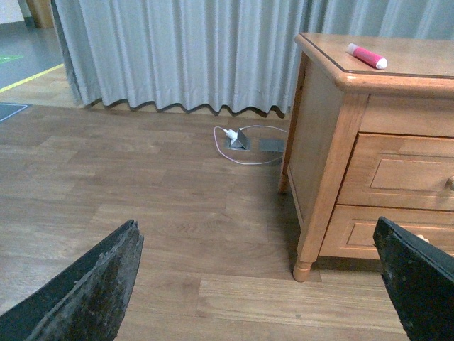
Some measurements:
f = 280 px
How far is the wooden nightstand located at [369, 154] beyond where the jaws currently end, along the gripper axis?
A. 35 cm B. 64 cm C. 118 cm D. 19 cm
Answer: A
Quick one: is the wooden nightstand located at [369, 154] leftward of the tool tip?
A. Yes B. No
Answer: B
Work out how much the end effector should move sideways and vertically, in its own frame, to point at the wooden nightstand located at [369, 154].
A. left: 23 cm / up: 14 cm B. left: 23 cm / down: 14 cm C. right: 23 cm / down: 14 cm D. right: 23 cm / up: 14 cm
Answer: C
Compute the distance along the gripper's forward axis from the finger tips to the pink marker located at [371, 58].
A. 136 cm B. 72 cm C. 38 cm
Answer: C
